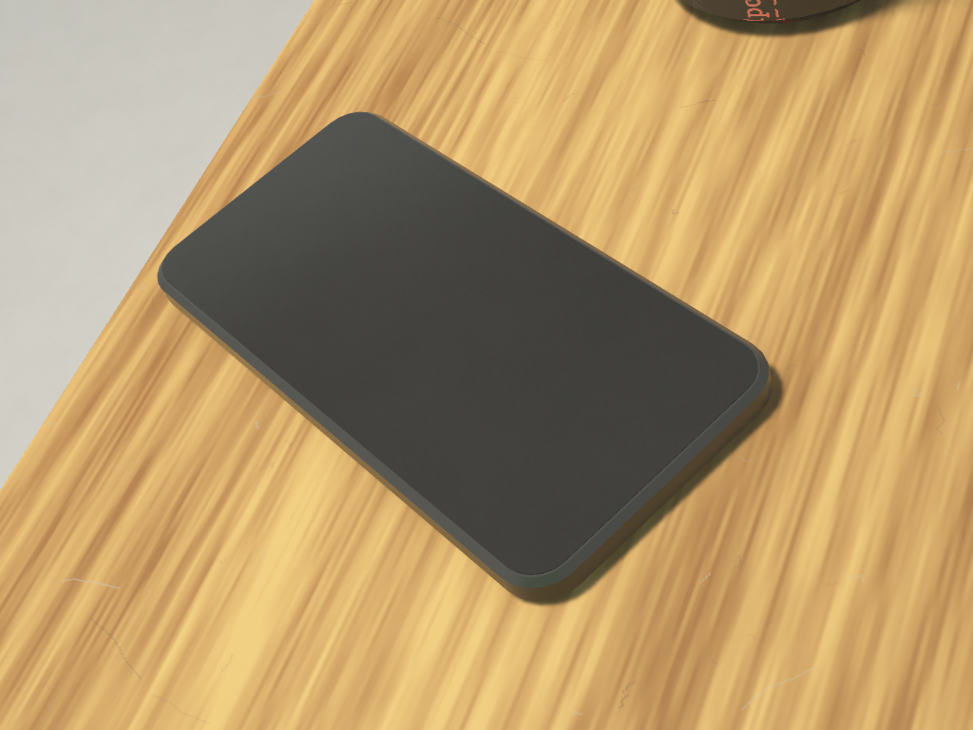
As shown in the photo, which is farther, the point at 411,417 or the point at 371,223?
the point at 371,223

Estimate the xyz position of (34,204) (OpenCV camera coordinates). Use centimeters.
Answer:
(-41.9, -14.8, 146.3)

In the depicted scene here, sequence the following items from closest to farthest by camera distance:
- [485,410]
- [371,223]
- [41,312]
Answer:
1. [485,410]
2. [371,223]
3. [41,312]

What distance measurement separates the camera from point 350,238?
37.4cm

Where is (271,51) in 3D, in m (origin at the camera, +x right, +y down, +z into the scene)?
(-0.206, -0.300, 1.513)

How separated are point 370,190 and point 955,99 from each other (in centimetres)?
13.8

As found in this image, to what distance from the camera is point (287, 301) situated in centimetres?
36.6

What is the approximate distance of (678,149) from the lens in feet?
1.229

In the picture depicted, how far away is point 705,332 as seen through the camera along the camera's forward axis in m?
0.327

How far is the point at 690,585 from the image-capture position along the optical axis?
0.983ft

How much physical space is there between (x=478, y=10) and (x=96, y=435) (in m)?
0.157

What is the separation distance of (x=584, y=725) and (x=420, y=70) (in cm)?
19.9

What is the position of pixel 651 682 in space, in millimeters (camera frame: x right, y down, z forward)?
(30, 58, 289)

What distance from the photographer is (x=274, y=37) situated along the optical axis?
5.009ft

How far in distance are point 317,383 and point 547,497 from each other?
6.5cm

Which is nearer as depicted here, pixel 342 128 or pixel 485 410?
pixel 485 410

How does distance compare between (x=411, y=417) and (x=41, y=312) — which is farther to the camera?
(x=41, y=312)

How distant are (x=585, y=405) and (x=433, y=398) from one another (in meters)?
0.034

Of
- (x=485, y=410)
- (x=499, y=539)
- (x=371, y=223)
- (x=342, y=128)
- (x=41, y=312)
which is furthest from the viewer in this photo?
(x=41, y=312)

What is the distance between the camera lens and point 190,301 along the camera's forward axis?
1.232 ft

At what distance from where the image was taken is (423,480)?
32.2 centimetres

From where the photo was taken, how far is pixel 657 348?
1.074ft

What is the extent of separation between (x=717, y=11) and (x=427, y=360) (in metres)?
0.121
